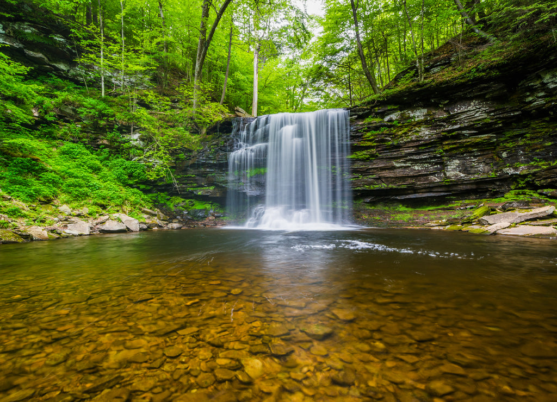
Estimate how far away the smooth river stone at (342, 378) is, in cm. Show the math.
Edge pixels: (331, 377), (355, 377)
Real size ~ 14.1 cm
Size in the image = 355 - 331 = 24 px
Focal length ~ 210 px
Depth = focal length * real size / size in the image = 210 * 14.1 / 24 = 123.4 cm
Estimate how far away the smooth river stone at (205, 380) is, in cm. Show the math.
Edge pixels: (195, 380), (215, 380)
Real size ~ 11.3 cm
Size in the image = 215 - 195 = 20 px
Depth = focal length * real size / size in the image = 210 * 11.3 / 20 = 118.7 cm
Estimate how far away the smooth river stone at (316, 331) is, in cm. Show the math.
Edge pixels: (301, 327), (330, 334)
Real size ~ 24.2 cm
Size in the image = sqrt((330 - 301)**2 + (334 - 327)**2) = 30 px
Depth = focal length * real size / size in the image = 210 * 24.2 / 30 = 169.4 cm
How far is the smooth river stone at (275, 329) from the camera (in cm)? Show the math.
Edge pixels: (264, 330), (288, 331)
Real size ~ 19.9 cm
Size in the image = sqrt((288 - 264)**2 + (331 - 330)**2) = 24 px
Depth = focal length * real size / size in the image = 210 * 19.9 / 24 = 174.1 cm
